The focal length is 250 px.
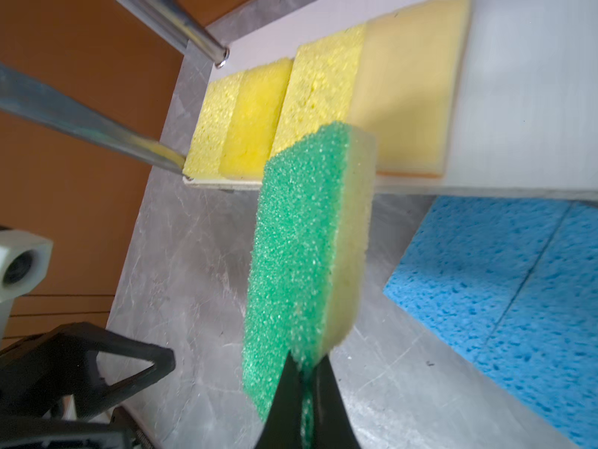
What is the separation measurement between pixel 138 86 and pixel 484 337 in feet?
2.440

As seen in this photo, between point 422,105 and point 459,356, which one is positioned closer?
point 422,105

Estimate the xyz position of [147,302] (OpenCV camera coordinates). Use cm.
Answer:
(-27.3, 13.1, 47.0)

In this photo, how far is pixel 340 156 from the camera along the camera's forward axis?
0.082 meters

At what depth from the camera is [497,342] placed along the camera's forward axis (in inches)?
6.50

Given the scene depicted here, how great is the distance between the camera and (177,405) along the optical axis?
1.192ft

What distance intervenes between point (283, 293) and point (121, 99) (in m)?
0.662

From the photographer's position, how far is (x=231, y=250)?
1.192 feet

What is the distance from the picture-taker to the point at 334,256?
0.080 metres

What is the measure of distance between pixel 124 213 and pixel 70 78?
0.870 feet

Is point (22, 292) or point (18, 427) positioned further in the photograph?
point (22, 292)

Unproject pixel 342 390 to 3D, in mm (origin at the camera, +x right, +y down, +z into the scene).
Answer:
(41, 142, 233)

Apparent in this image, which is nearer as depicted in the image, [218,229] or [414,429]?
[414,429]

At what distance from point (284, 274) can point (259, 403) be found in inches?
2.19

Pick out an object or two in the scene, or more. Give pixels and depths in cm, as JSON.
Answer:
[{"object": "pale sponge", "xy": [404, 97], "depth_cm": 16.2}, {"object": "shelf", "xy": [559, 97], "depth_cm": 13.1}, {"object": "green sponge", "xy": [298, 253], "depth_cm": 9.7}, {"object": "bench", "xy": [174, 280], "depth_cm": 43.2}]

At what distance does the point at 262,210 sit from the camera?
0.137 meters

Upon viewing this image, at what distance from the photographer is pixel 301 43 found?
0.877 ft

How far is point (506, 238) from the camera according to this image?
0.570 feet
